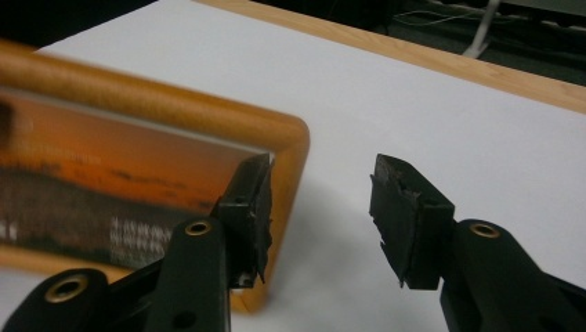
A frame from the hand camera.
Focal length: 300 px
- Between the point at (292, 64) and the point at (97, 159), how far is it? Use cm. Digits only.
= 27.8
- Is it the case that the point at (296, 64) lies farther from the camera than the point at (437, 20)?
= Nope
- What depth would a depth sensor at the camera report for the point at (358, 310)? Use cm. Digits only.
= 18.3
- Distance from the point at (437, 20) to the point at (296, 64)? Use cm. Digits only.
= 238.9
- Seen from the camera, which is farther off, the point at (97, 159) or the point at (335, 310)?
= point at (335, 310)
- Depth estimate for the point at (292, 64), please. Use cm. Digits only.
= 38.1
